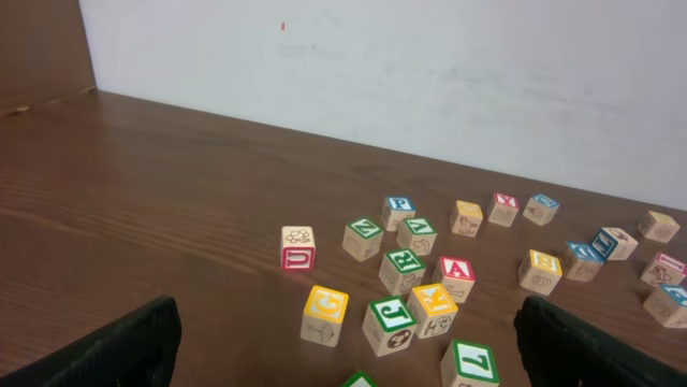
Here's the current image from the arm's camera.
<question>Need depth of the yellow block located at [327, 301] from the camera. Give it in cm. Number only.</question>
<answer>27.1</answer>
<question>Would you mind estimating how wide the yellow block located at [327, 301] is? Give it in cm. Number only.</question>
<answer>3.0</answer>
